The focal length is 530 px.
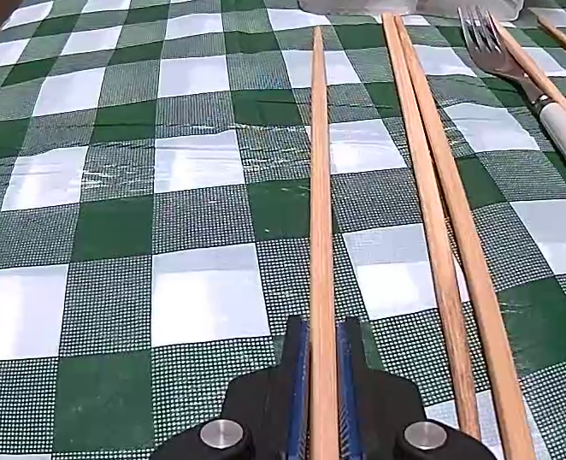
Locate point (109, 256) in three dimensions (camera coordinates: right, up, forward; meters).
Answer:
(-0.053, -0.008, 0.155)

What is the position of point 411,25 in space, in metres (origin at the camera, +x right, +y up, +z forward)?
(0.070, 0.114, 0.271)

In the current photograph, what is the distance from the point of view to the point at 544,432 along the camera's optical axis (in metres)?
0.109

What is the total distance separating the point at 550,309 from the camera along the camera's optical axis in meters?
0.135

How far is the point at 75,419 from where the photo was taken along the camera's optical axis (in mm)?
117

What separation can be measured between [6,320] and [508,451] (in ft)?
0.450

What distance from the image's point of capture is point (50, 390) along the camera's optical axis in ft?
0.402

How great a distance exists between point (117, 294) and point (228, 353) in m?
0.038

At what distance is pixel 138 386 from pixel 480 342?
0.088 metres

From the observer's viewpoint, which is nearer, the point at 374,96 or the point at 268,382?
the point at 268,382

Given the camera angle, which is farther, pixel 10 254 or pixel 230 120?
pixel 230 120

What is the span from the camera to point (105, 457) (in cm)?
11.1

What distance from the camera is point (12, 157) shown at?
190 mm

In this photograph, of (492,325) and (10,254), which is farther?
(10,254)

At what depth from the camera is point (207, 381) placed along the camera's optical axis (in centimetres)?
12.6

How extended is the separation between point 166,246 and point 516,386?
0.348 ft

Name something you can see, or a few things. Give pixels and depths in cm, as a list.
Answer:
- green checked tablecloth [154, 244]: 15.8 cm
- wooden chopstick [320, 174]: 17.5 cm

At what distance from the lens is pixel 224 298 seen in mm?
144
